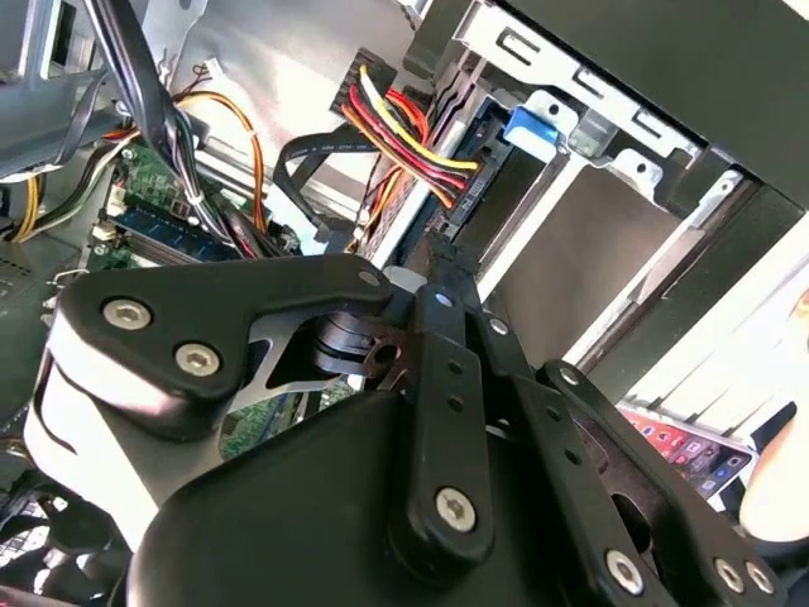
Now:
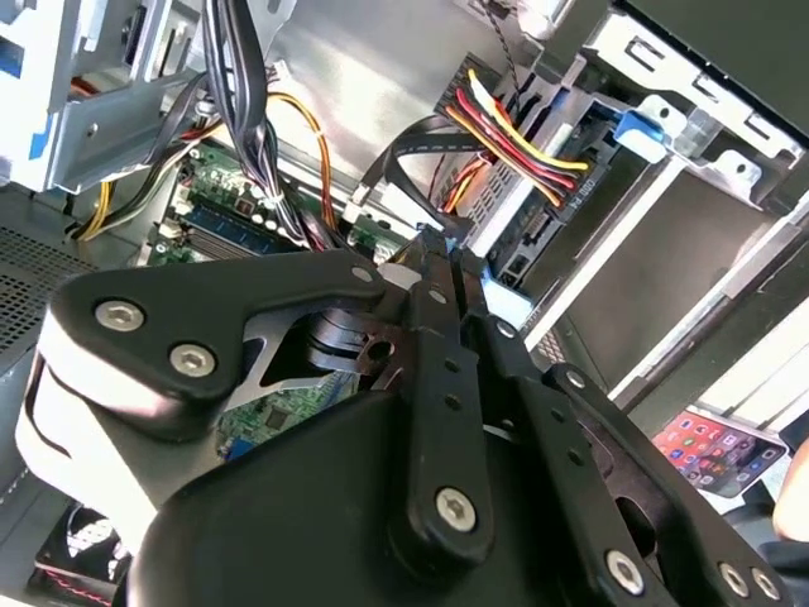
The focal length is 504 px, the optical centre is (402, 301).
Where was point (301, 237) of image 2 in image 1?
[228, 239]
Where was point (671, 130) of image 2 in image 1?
[564, 128]
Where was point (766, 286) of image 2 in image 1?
[670, 293]
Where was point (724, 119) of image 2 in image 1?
[612, 116]
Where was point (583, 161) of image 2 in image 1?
[474, 160]
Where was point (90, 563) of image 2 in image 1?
[19, 572]
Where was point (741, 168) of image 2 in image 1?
[641, 168]
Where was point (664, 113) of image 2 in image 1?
[553, 109]
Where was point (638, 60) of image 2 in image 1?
[513, 52]
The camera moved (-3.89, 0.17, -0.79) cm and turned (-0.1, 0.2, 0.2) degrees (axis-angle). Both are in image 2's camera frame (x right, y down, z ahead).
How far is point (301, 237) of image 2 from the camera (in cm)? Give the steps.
Same point in image 1: (228, 239)
Lens distortion: small
Without the rotation = (228, 239) rotated by (0.1, -0.2, -0.2) degrees = (226, 239)
Parallax in x = 226 − 301 = -75 px
Pixels from centre = 226 − 402 = -176 px
Depth = (focal length × move right − pixels from centre × move ahead) / parallax = (504 × (-3.89) − (-176) × (-0.79)) / (-75) = (-1960.56 − 139.04) / (-75) = -2099.6 / (-75) = 28.0 cm
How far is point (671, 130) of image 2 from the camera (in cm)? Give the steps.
Same point in image 1: (564, 128)
Lens distortion: small
Without the rotation = (564, 128) rotated by (0.1, -0.2, -0.2) degrees = (562, 127)
Parallax in x = 562 − 671 = -109 px
Pixels from centre = 562 − 402 = 160 px
Depth = (focal length × move right − pixels from centre × move ahead) / parallax = (504 × (-3.89) − 160 × (-0.79)) / (-109) = (-1960.56 − (-126.4)) / (-109) = -1834.16 / (-109) = 16.8 cm
